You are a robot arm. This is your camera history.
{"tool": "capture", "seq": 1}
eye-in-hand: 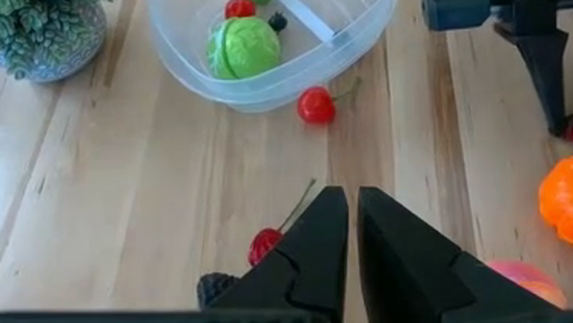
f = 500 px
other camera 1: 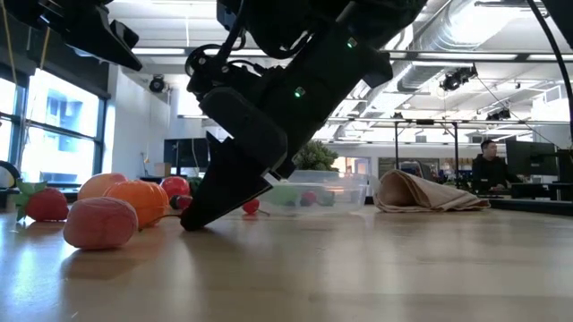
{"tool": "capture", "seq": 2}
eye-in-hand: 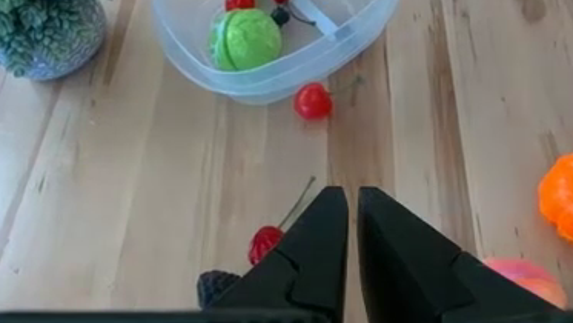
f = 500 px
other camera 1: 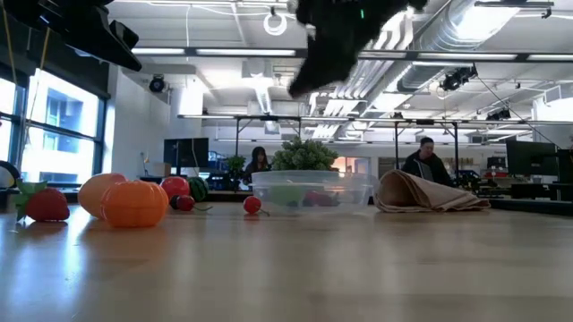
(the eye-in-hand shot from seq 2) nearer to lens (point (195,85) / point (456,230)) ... Point (456,230).
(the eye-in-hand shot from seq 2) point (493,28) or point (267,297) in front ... Point (267,297).
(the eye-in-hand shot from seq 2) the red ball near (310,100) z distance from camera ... 34 centimeters.
